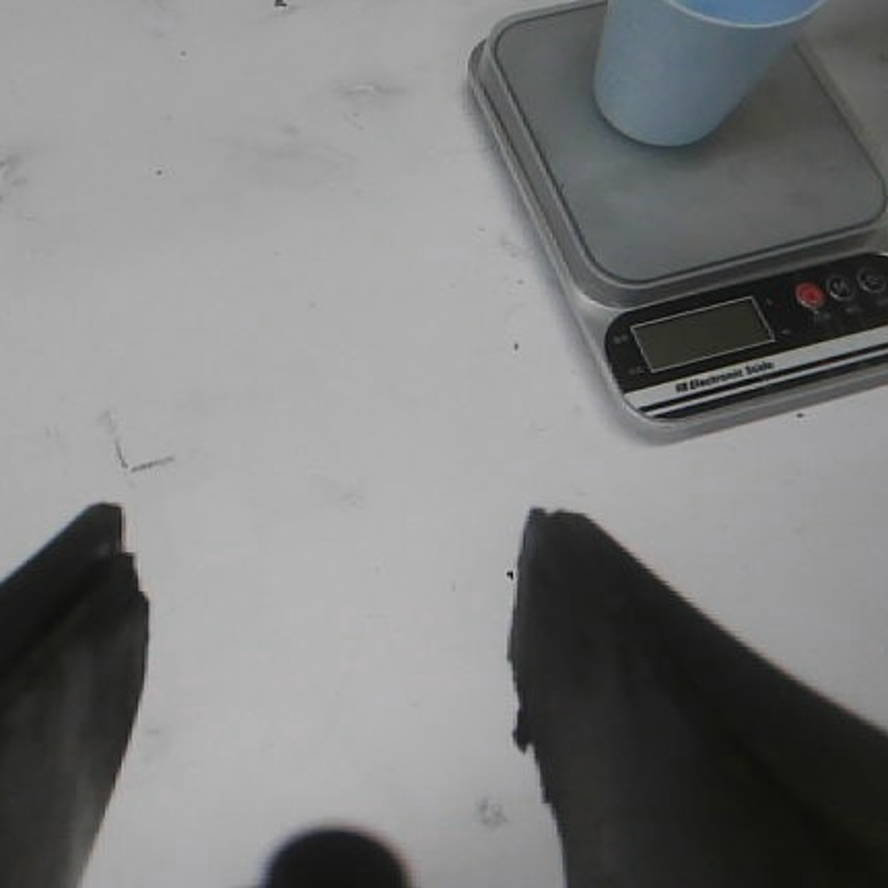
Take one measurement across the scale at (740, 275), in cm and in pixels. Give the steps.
Physical size: about 14.5 cm
Edges: (555, 265), (857, 127)
Size in pixels = sqrt((857 - 555)^2 + (265 - 127)^2) = 332 px
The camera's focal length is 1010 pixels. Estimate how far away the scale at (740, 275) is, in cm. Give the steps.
Distance from the camera = focal length * physical size / size in pixels = 1010 * 14.5 / 332 = 44.1 cm
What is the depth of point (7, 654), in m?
0.085
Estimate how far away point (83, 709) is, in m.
0.099
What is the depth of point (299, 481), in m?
0.391
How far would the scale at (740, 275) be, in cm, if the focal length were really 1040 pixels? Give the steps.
Distance from the camera = focal length * physical size / size in pixels = 1040 * 14.5 / 332 = 45.4 cm
